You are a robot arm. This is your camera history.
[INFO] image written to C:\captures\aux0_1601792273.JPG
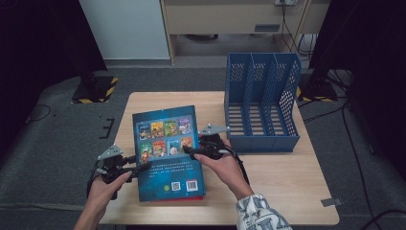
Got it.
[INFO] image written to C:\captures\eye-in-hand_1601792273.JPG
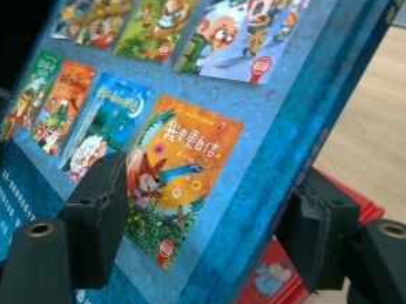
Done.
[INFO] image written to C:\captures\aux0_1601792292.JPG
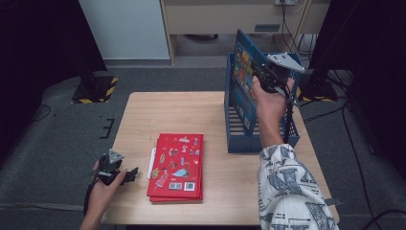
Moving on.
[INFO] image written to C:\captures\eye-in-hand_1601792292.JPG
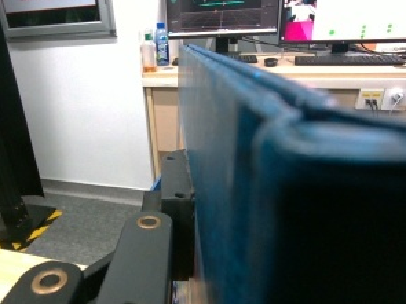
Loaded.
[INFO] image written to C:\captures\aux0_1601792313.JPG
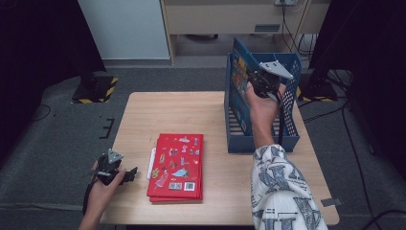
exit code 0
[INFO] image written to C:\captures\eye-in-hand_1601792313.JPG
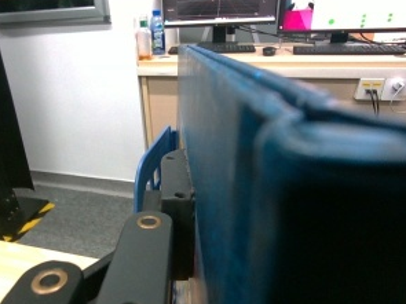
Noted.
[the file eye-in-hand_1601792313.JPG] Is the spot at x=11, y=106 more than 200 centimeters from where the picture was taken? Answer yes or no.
no
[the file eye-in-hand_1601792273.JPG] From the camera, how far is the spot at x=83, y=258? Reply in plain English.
The scene depth at the spot at x=83, y=258 is 6.9 centimeters.
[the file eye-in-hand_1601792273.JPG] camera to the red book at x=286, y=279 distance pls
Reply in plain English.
The depth of the red book at x=286, y=279 is 17.7 centimeters.
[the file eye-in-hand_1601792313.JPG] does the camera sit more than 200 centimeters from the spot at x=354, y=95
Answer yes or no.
no
